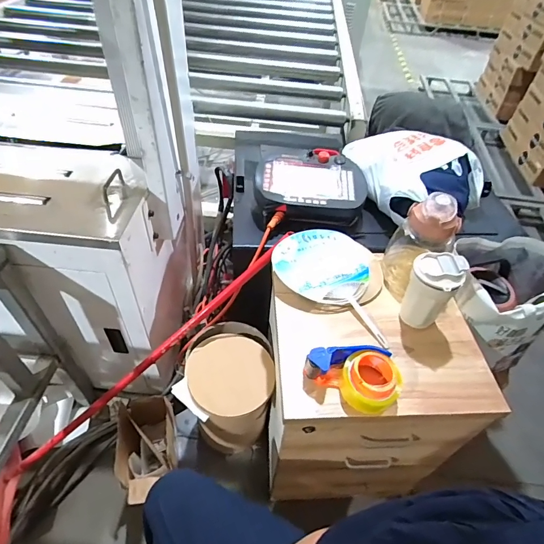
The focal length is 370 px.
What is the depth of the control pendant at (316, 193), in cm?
95.3
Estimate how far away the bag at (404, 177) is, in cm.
96.5
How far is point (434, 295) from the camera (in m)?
0.676
